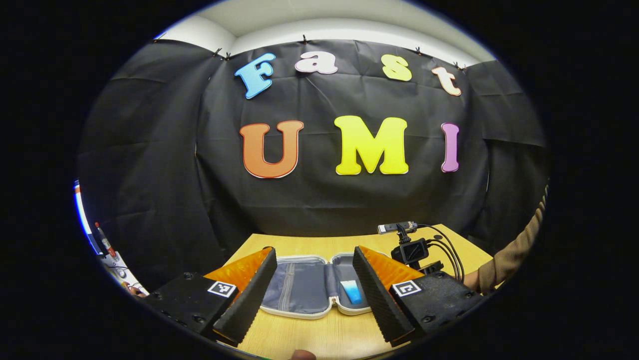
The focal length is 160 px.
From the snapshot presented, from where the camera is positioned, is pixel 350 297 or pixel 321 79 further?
pixel 321 79

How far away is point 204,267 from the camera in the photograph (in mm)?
555

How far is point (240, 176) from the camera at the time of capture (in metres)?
0.69

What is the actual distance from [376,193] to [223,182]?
71.9 centimetres

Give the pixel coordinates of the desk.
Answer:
[319, 335]

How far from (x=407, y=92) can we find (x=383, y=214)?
0.72 m

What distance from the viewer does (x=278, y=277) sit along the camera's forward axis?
372 millimetres

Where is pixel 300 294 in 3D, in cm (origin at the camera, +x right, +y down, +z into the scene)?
(-4.8, 33.0, 31.1)

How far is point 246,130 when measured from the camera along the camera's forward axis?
67.7 cm

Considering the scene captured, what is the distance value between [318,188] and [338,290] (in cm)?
47.1

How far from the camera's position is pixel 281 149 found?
68.0cm

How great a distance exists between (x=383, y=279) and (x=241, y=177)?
0.75m

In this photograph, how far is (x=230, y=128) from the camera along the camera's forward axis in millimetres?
661

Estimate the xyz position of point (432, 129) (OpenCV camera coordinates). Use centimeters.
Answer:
(57.4, -30.1, 60.4)

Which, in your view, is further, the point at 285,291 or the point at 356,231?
the point at 356,231

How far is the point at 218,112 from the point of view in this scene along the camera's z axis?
62.7 cm

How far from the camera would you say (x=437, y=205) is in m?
0.67
